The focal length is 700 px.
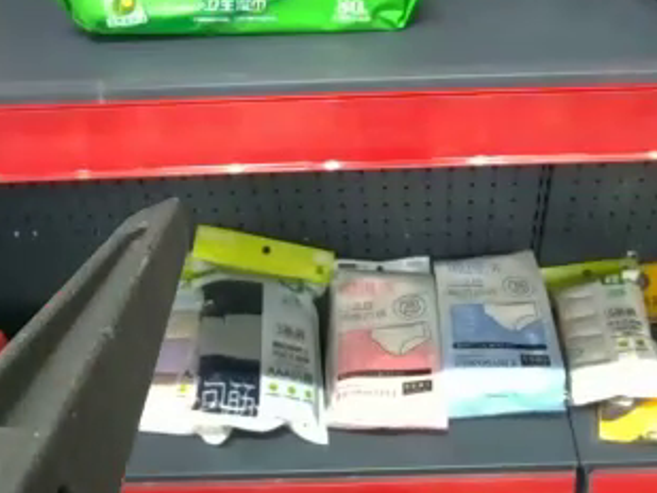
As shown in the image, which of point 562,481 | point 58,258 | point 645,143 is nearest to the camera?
point 645,143

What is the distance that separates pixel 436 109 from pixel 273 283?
1.472ft

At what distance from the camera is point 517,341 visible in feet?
2.316

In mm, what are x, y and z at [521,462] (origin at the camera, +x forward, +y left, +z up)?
(651, -184, -206)

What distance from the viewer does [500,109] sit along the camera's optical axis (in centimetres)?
34.9

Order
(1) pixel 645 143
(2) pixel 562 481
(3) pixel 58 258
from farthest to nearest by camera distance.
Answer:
(3) pixel 58 258
(2) pixel 562 481
(1) pixel 645 143

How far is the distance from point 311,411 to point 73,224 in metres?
0.352

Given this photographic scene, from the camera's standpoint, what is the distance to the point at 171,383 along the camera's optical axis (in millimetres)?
719

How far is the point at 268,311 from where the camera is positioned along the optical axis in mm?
750

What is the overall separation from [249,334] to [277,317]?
1.42 inches

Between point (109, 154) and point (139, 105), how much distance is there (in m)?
0.031

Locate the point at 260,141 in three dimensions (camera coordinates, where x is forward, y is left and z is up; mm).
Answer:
(364, 35, 54)

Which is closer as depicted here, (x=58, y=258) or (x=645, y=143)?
(x=645, y=143)

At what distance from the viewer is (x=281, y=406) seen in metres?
0.679

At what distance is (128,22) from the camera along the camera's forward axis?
0.407 meters

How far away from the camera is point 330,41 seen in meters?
0.394

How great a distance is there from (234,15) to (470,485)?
1.562 ft

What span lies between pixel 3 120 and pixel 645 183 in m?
0.645

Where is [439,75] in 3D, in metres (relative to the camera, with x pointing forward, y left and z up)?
(0.352, -0.056, 0.087)

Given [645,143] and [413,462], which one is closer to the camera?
[645,143]

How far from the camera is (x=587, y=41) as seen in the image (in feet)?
1.221

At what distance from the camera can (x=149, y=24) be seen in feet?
1.337
